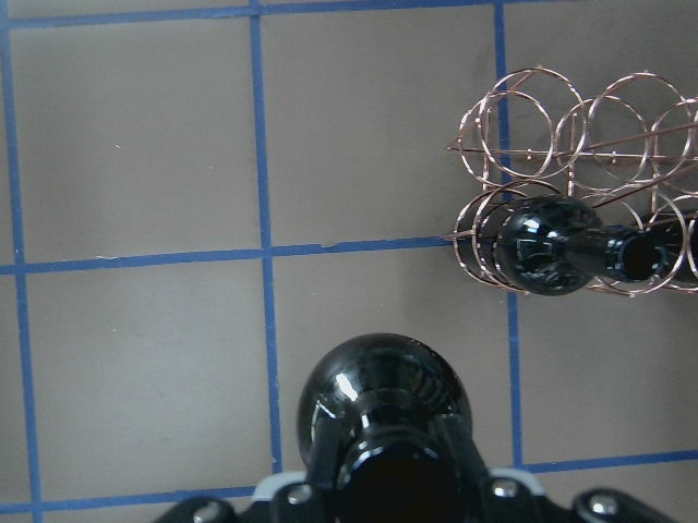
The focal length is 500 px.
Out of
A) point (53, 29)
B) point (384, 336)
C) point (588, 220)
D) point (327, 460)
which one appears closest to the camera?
point (327, 460)

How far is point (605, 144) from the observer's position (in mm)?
510

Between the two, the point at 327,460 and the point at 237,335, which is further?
the point at 237,335

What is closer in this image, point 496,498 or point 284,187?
point 496,498

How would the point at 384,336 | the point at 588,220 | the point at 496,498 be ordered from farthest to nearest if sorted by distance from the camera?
1. the point at 588,220
2. the point at 384,336
3. the point at 496,498

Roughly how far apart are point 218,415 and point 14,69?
395 mm

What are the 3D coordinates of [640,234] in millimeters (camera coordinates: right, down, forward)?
(145, -12, 255)

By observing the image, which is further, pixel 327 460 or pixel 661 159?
pixel 661 159

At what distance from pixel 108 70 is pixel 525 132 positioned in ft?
1.371

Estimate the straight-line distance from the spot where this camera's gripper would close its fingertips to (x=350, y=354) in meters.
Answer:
0.047

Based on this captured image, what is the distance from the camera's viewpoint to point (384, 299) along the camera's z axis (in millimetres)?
509

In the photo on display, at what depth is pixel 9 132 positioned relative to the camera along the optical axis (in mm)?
490

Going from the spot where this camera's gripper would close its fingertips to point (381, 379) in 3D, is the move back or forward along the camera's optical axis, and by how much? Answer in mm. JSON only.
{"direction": "forward", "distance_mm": 20}

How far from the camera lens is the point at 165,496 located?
0.505 meters

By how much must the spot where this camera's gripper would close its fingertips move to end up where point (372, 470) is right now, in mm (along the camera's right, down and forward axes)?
(-7, -9, -39)

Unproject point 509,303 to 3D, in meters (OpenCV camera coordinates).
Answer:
(0.158, 0.046, 0.514)

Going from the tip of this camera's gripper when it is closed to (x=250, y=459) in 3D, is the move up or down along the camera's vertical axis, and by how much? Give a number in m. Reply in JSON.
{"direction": "down", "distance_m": 0.143}

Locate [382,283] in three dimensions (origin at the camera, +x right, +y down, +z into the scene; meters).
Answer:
(0.027, 0.026, 0.509)

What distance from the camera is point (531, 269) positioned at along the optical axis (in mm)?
342

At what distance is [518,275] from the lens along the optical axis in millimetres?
351

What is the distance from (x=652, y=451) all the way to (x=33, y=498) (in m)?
0.635

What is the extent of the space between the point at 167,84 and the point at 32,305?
0.838 ft

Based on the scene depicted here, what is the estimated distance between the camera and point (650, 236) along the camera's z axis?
0.256 metres

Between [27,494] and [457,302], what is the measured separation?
47.1cm

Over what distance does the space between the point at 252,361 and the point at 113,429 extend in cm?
15.3

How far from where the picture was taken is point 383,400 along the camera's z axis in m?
0.162

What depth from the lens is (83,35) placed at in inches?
19.30
